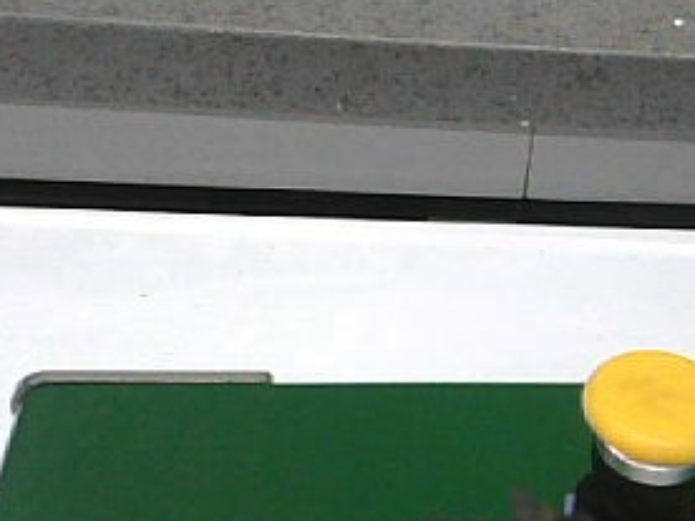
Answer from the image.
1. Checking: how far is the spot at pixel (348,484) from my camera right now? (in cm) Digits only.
37.1
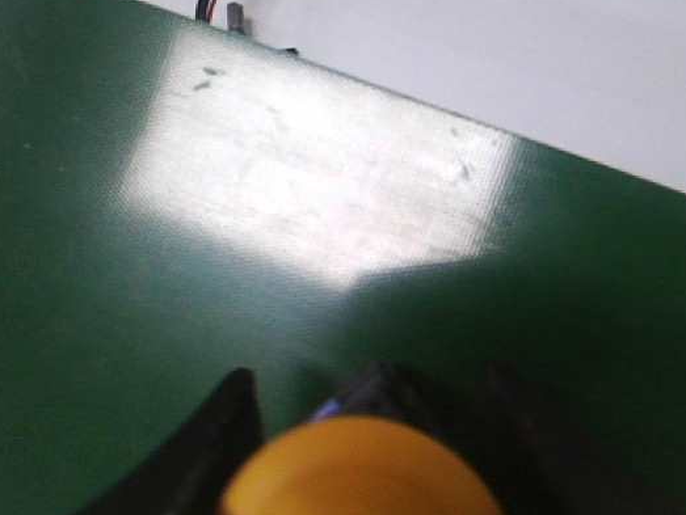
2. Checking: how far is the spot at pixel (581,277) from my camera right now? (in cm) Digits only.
14.7
